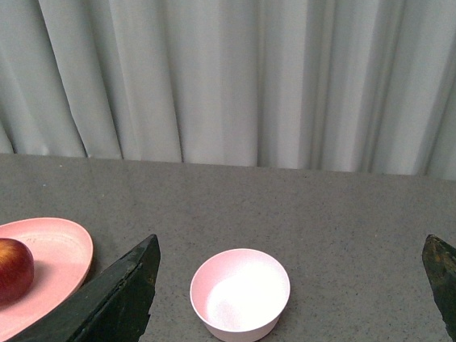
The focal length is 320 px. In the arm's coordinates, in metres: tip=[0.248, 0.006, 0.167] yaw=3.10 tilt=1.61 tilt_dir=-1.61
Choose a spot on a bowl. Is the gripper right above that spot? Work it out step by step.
Bowl: pixel (240, 294)
Where the gripper would land: below the picture
Offset right in the picture ~ -0.039 m
Offset up in the picture ~ 0.220 m
Picture right, in the arm's axes = (cos(yaw), sin(yaw)) = (cos(3.10), sin(3.10)) = (-0.999, 0.042)
Picture up, in the arm's axes = (-sin(yaw), cos(yaw)) = (-0.042, -0.999)
Move = offset right * picture right + offset up * picture up = -0.039 * (-0.999, 0.042) + 0.220 * (-0.042, -0.999) = (0.030, -0.221) m
Target = tip + move = (0.248, 0.006) + (0.030, -0.221) = (0.278, -0.215) m
Distance to move = sqrt(0.030**2 + (-0.221)**2) = 0.223 m
Lined up (within 0.02 m)? 0.223 >= 0.02, so no
